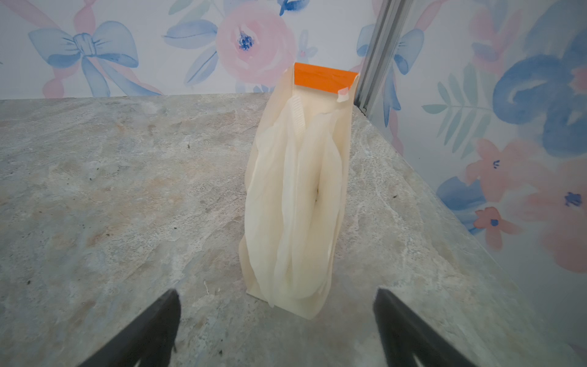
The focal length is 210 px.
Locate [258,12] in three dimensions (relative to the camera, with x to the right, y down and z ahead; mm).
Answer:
(-32, -268, 344)

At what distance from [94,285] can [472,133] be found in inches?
17.45

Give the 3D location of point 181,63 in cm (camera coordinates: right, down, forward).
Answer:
(-17.3, -20.1, 37.0)

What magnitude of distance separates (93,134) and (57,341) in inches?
10.14

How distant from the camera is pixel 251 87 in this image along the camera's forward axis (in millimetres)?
420

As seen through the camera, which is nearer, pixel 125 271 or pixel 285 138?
pixel 285 138

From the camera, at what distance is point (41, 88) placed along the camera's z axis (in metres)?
0.349

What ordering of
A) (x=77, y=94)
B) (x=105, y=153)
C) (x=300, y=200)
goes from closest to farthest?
(x=300, y=200), (x=105, y=153), (x=77, y=94)

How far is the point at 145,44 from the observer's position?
343 millimetres

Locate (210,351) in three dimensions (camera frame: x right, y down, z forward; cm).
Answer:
(-4.8, 11.1, 14.6)

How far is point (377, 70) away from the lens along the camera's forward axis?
415 millimetres

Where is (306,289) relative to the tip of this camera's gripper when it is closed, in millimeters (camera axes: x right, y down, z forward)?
(20, 17, 45)

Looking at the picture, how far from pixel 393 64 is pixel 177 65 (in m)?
0.403

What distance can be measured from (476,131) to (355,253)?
23.2cm

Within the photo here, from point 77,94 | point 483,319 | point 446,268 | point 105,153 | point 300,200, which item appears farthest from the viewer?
point 77,94

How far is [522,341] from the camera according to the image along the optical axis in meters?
0.162

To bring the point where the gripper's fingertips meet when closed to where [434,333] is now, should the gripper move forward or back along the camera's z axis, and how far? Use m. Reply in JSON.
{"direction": "back", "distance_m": 0.029}

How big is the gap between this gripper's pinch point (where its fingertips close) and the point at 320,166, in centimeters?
7.0

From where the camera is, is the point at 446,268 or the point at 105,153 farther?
the point at 105,153

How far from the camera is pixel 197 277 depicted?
178 millimetres

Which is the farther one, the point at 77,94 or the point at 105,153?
the point at 77,94

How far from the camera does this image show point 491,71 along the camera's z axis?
246mm

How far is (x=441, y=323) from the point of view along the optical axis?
0.167 m

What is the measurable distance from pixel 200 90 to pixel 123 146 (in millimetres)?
180

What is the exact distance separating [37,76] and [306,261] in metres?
0.510

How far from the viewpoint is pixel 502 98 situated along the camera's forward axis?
0.782 ft

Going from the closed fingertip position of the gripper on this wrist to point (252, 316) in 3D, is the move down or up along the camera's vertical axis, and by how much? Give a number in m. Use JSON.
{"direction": "down", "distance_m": 0.047}
